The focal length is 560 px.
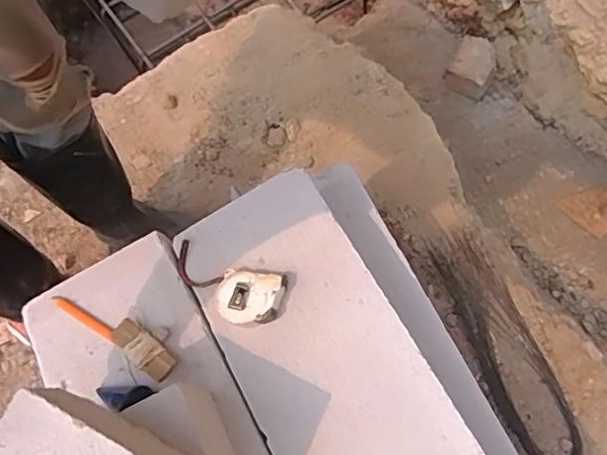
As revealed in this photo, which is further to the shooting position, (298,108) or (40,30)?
(298,108)

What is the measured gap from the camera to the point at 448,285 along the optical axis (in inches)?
36.63

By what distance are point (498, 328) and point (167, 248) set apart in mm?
541

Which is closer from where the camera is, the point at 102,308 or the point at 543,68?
the point at 102,308

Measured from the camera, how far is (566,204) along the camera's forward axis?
1.27 meters

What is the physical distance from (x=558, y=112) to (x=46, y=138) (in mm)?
1125

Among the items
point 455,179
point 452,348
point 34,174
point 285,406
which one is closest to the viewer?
point 285,406

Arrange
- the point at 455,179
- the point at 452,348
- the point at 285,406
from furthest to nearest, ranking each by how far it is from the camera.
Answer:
1. the point at 455,179
2. the point at 452,348
3. the point at 285,406

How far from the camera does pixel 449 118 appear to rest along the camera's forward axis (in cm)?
142.1

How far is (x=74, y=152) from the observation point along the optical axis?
31.52 inches

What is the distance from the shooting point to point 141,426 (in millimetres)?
553

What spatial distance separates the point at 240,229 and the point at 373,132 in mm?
442

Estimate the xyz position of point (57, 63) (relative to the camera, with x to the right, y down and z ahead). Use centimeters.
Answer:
(-28.7, -19.2, 69.2)

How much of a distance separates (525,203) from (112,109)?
94.9 centimetres

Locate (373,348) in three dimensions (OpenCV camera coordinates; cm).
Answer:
(8.2, 13.9, 62.9)

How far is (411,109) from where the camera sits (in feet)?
3.46

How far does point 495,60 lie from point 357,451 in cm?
114.2

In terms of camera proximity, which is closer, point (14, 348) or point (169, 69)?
point (14, 348)

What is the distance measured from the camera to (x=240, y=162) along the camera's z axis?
1118 mm

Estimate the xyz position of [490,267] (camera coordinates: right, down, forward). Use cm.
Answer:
(31.8, 6.9, 92.1)

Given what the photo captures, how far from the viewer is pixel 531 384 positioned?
2.817 ft

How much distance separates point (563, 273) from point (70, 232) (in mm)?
1041

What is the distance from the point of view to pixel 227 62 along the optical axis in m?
1.21
